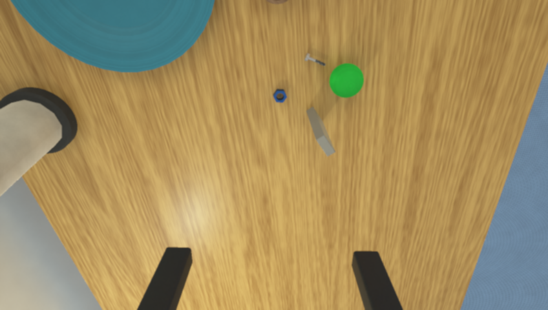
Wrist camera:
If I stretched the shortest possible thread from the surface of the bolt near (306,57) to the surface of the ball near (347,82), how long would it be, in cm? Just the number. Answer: 1.2
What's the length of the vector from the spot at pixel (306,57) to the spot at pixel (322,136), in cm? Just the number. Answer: 10.6
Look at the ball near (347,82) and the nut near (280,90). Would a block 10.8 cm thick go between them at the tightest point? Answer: no
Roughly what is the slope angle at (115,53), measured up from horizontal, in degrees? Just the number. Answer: 19
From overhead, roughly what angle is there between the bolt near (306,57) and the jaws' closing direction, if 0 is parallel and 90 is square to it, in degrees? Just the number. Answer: 22
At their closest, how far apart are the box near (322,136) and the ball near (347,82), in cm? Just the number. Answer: 3.5
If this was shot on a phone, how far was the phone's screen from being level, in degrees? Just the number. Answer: 31
